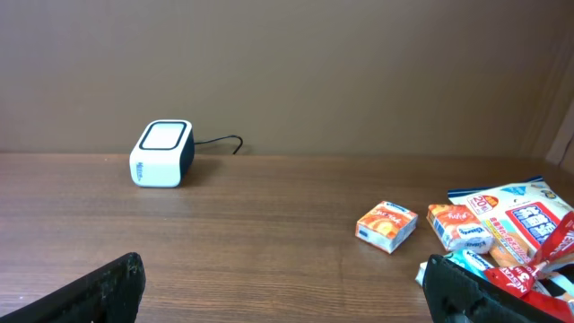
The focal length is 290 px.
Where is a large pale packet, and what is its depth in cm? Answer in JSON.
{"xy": [519, 211], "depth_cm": 37.5}
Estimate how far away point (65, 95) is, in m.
0.611
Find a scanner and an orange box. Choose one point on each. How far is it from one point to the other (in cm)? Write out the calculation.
Scanner: at (161, 153), depth ≈ 49.6 cm
Orange box: at (387, 225), depth ≈ 36.7 cm
Offset in the image plane ≈ 35.2 cm
Depth offset = 49.6 − 36.7 = 12.9 cm
Straight-line distance = √(offset in the image plane² + depth offset²) = √(35.2² + 12.9²) = 37.5 cm
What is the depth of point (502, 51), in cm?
54.3
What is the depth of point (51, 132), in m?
0.647
